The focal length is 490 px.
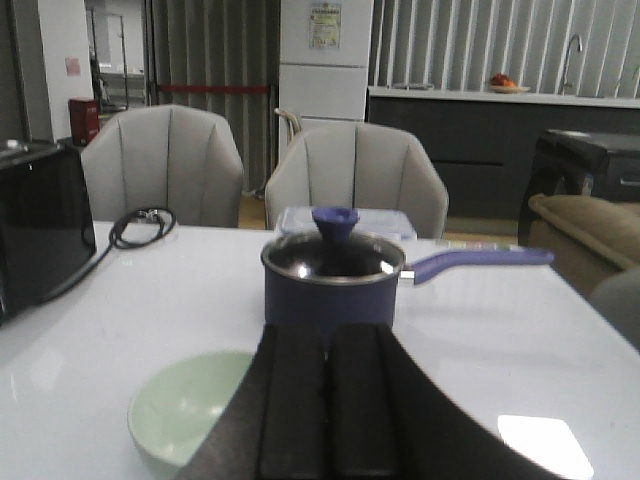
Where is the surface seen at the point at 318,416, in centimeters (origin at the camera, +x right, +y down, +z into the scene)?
(0.0, 3.2, 8.4)

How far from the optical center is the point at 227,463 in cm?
7.2

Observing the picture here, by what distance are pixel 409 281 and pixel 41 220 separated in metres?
0.462

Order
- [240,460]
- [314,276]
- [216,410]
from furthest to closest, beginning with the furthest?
1. [314,276]
2. [216,410]
3. [240,460]

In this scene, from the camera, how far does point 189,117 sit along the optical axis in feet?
5.251

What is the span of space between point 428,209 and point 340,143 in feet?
1.040

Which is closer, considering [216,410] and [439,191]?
[216,410]

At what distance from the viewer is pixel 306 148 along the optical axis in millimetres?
1382

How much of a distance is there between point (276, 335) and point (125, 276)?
678mm

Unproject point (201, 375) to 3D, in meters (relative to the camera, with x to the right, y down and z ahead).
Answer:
(-0.103, 0.131, 0.441)

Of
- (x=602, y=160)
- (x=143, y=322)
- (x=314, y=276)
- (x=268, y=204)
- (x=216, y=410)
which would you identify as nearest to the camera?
(x=216, y=410)

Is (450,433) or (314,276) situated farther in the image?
(314,276)

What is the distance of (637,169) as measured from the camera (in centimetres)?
179.4

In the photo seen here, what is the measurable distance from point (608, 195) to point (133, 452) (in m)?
1.893

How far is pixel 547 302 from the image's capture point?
700 millimetres

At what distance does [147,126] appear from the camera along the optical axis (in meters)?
1.578

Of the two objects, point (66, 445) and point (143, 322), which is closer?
point (66, 445)

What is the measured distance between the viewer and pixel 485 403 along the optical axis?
1.570ft

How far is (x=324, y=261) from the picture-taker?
0.557 meters

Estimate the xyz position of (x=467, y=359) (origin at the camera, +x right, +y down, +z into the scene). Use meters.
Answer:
(0.168, 0.146, 0.551)

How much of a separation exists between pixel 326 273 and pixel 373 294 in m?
0.055

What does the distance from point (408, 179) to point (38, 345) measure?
1015mm

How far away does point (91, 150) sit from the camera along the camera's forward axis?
1.476 m
